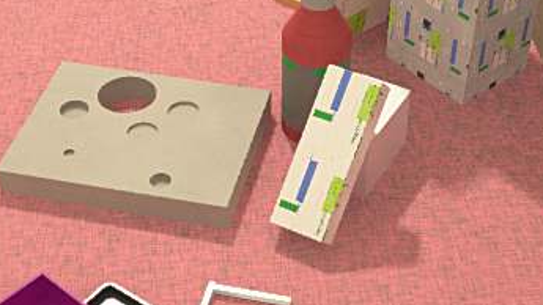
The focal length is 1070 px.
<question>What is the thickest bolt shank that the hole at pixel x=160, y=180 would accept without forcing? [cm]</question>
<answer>2 centimetres.</answer>
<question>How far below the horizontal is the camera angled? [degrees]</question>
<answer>41 degrees.</answer>
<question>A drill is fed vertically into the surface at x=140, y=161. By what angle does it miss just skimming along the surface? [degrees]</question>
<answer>90 degrees.</answer>
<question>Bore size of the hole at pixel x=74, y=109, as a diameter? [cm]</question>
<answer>3 centimetres.</answer>
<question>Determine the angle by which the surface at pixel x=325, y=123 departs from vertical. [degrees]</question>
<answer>46 degrees.</answer>
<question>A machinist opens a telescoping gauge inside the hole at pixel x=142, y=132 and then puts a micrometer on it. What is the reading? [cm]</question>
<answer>3 centimetres.</answer>
